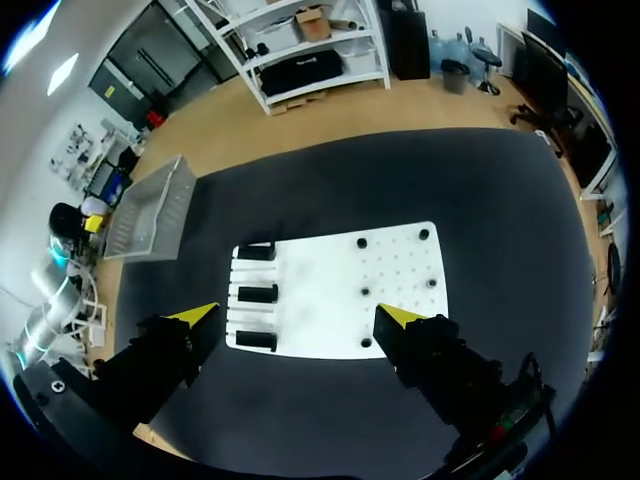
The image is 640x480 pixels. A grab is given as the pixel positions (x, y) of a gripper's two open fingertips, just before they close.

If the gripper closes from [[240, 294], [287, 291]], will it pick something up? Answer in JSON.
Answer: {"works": true}

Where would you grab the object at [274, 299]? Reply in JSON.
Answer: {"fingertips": [[262, 280], [262, 311]]}

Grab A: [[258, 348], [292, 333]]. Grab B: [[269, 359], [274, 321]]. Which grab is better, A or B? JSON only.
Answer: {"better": "B", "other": "finger_hits_object"}

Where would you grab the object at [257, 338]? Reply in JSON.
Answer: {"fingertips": [[259, 353], [261, 323]]}

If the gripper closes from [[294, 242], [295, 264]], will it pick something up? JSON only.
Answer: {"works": false, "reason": "misses"}

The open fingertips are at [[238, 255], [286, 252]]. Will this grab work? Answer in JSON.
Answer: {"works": true}

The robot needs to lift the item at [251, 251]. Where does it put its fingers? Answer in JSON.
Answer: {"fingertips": [[259, 269], [261, 242]]}

